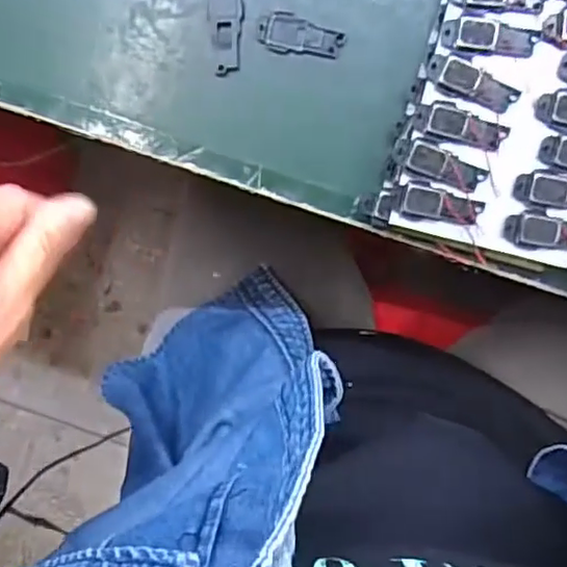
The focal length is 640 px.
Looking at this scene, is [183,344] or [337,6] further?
[183,344]

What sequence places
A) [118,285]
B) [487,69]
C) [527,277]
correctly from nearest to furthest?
1. [487,69]
2. [527,277]
3. [118,285]

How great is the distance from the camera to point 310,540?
20.9cm

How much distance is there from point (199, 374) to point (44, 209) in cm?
21.1

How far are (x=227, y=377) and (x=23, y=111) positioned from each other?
0.654 feet

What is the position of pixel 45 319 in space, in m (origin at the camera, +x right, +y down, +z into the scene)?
(-0.403, 0.062, 1.072)

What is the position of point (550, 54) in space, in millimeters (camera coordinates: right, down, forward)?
(114, -97, 275)

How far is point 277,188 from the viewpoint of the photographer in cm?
30.9

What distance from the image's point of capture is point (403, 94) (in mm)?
295

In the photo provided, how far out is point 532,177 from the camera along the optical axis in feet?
0.92

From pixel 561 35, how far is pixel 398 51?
68 millimetres

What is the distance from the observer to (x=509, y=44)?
0.903ft

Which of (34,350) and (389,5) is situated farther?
(34,350)

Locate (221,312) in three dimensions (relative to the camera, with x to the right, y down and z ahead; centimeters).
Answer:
(-4.7, 2.2, 47.6)

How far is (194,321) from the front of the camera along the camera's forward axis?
1.599 ft

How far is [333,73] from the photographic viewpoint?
0.30 metres

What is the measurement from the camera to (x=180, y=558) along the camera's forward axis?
0.18 m

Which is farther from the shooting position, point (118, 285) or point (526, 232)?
point (118, 285)

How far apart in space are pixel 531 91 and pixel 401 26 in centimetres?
6.5

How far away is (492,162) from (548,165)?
0.02m

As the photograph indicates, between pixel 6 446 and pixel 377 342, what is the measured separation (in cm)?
84.7

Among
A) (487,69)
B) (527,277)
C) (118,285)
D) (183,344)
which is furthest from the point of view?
(118,285)

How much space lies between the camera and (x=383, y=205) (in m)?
0.29
